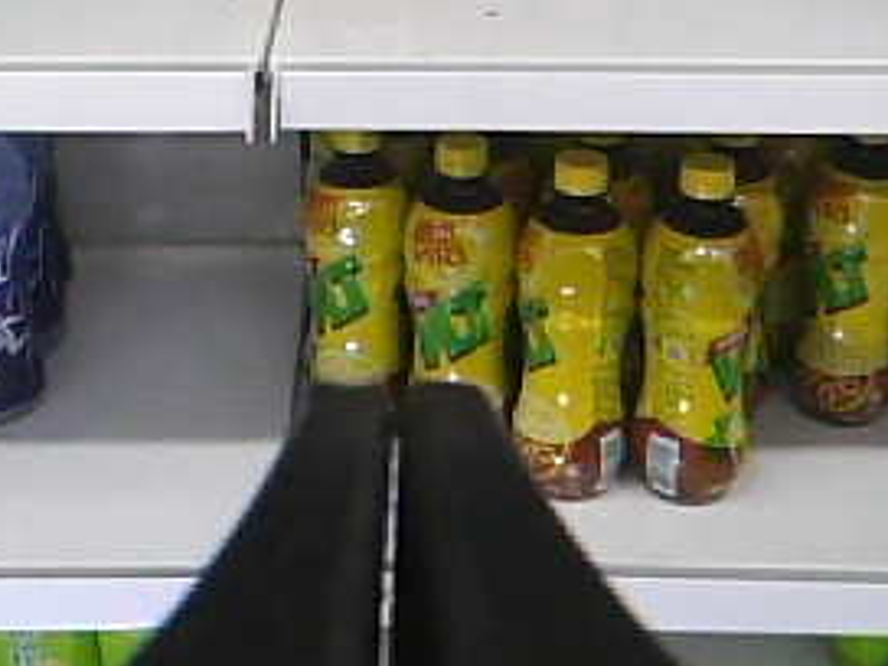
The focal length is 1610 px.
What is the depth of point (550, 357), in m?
0.906
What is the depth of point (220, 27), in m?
0.820
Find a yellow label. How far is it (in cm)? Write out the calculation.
Position in the image: (350, 223)
Edges: (312, 284), (400, 282)
Size in the image = √((400 − 312)² + (284 − 282)²) = 88 px
Real size ≈ 5.3 cm
Depth = focal length × real size ÷ size in the image = 1610 × 5.3 ÷ 88 = 97.0 cm
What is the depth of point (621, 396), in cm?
93.7
